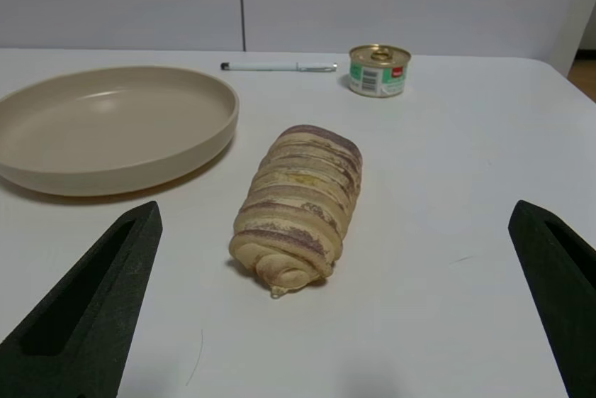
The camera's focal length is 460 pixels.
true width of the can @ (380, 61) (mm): 58
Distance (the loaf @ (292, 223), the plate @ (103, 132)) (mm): 247
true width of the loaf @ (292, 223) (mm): 63
